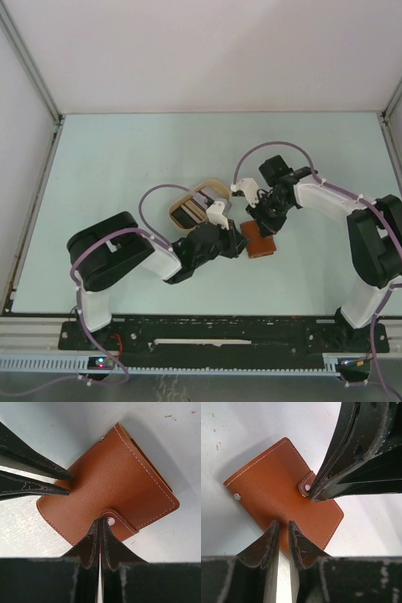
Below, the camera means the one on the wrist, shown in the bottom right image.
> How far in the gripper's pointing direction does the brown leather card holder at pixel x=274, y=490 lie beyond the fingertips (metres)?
0.027 m
